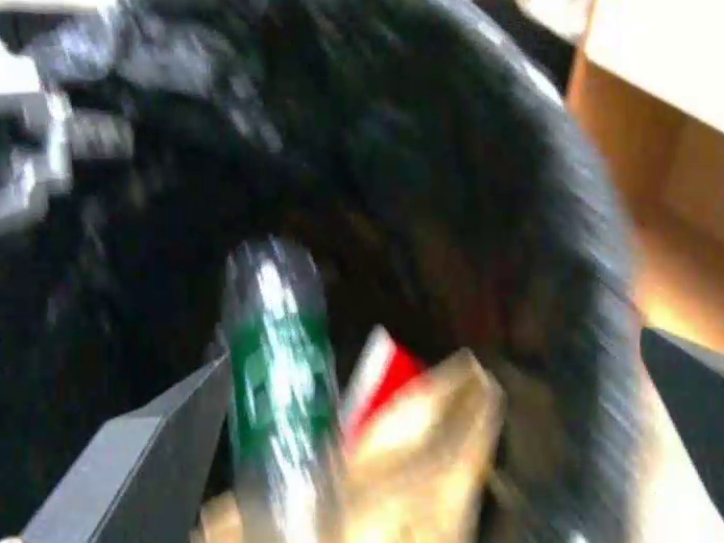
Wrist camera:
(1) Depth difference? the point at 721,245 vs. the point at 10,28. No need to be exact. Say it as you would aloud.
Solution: thirty-three centimetres
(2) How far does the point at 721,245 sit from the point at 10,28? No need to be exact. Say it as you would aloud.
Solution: one hundred one centimetres
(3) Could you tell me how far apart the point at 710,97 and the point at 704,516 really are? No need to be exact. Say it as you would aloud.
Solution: thirty-six centimetres
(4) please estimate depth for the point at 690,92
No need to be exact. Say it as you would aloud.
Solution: fifty-nine centimetres
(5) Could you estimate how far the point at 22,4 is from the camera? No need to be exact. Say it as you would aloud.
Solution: fifty centimetres
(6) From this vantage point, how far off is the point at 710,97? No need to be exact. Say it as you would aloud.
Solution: fifty-seven centimetres
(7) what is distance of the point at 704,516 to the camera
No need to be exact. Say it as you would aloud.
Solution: fifty-five centimetres
